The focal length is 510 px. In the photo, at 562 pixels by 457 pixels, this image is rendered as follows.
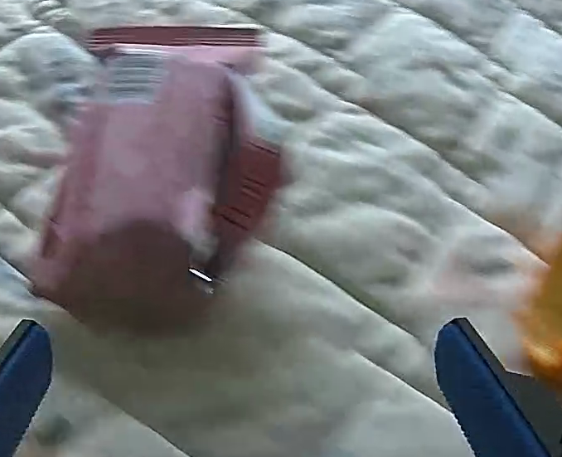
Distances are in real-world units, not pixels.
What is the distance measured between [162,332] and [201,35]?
12.7 cm

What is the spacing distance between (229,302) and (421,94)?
13.4cm

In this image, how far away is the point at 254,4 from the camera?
0.241m

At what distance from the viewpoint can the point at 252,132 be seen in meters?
0.164

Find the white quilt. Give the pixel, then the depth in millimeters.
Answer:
(366, 53), 237 millimeters

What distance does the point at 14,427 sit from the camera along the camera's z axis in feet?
0.287

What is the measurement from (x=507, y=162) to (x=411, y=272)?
79mm

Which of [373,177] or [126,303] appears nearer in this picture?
[126,303]

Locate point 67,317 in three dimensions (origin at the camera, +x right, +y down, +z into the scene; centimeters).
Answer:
(-7.5, 3.2, 16.8)

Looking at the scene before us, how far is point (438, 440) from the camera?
16.8 centimetres

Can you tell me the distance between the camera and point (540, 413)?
80 mm

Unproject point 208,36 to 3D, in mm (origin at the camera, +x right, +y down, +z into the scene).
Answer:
(-31, -83, 211)

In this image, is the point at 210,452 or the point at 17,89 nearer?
the point at 210,452

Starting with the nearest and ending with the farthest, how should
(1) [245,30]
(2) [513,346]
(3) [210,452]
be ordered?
(3) [210,452], (2) [513,346], (1) [245,30]

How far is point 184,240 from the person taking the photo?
0.525 ft

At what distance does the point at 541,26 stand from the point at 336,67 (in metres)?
0.151

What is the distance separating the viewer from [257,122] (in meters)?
0.169

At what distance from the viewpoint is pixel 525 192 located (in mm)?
217
